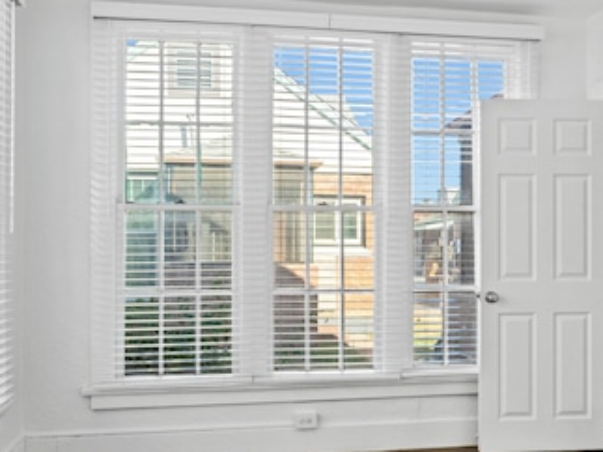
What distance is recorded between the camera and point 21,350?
3.43 meters

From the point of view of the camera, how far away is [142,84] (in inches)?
142

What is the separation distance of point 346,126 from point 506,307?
1.44m

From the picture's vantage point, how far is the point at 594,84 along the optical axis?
13.2ft

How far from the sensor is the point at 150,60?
361 cm

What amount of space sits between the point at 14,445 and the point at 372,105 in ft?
9.09

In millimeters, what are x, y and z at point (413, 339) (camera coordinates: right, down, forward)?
(684, 694, 3845)

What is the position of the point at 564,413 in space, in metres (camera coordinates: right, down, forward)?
(1.57, 1.13, 3.76)

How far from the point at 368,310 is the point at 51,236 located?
1893 mm

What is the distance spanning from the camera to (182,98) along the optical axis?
3.62m

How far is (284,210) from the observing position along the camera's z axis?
3.72 m

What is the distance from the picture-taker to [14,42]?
10.8 feet

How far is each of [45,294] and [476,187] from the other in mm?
2631

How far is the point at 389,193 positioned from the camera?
3818 mm

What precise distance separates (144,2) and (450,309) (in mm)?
2555

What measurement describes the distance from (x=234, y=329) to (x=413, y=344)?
1.11 m

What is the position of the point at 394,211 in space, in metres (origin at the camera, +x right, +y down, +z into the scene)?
(0.56, -0.08, 3.83)

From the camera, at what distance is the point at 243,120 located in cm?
367
